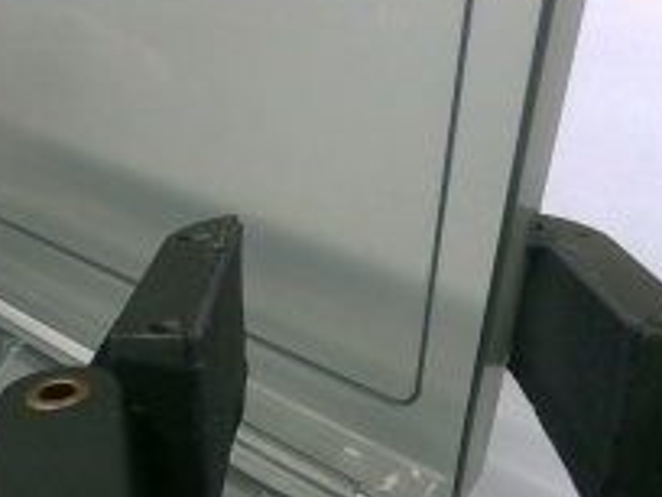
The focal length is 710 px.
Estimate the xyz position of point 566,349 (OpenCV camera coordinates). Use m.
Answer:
(0.029, 0.013, 0.087)

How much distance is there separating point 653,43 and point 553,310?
141 mm

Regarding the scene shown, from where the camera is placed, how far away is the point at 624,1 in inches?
8.28

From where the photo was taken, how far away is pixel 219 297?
0.086m

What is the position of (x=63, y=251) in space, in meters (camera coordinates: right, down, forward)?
(-0.068, 0.001, 0.179)

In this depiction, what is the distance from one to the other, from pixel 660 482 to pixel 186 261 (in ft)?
0.204

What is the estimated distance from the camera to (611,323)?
0.077 metres

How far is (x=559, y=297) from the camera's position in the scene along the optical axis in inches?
3.50

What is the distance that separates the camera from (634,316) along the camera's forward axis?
7.5 centimetres

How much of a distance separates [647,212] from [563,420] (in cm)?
10.4

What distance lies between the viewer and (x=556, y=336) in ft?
0.295

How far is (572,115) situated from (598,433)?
0.134m

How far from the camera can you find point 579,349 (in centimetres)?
8.3

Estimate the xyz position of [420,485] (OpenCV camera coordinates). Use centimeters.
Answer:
(1.6, 4.2, 12.4)

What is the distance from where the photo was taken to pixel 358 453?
132 mm

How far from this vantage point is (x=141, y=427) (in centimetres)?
7.6
